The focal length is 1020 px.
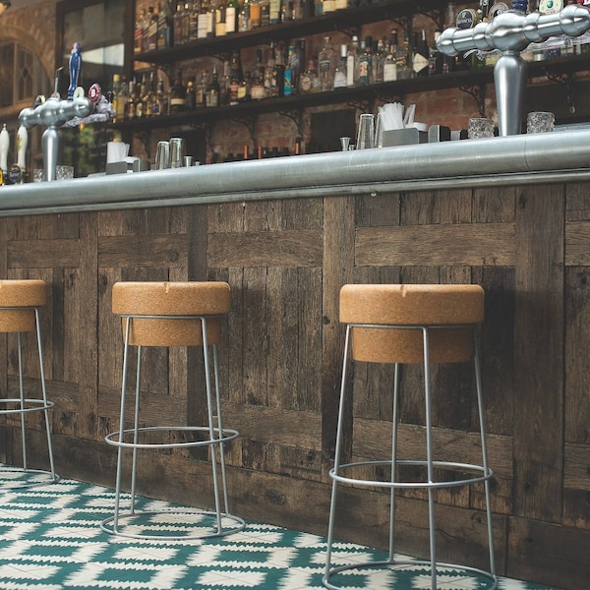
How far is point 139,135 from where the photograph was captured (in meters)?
7.46

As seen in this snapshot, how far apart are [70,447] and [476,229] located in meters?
2.15

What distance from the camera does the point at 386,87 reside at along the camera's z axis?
18.8 ft

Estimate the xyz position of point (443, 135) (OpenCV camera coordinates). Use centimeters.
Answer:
(46, -49, 315)

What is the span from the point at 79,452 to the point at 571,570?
2.23 meters

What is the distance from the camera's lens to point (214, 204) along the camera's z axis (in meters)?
3.54

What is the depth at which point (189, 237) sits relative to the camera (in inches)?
143

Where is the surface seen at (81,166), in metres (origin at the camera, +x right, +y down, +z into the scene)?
(-1.77, -1.06, 8.43)

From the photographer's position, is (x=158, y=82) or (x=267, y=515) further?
(x=158, y=82)

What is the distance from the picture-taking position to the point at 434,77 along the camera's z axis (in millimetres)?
5461

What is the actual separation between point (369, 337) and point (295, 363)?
751 millimetres

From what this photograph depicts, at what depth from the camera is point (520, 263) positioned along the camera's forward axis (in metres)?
2.71

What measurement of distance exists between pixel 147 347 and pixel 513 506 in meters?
1.61

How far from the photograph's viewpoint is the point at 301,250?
3.26m

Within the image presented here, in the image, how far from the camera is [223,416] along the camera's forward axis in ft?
11.6

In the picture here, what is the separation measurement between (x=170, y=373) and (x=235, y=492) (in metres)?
0.52

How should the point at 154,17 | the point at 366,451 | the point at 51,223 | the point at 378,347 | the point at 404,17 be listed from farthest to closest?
the point at 154,17, the point at 404,17, the point at 51,223, the point at 366,451, the point at 378,347

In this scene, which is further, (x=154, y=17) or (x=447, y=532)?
(x=154, y=17)

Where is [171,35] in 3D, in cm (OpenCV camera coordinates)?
(-85, -179, 705)

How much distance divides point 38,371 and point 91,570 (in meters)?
1.71

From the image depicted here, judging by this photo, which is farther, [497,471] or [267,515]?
[267,515]

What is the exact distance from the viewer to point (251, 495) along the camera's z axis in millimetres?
3426

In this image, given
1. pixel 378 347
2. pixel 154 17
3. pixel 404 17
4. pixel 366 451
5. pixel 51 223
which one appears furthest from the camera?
pixel 154 17
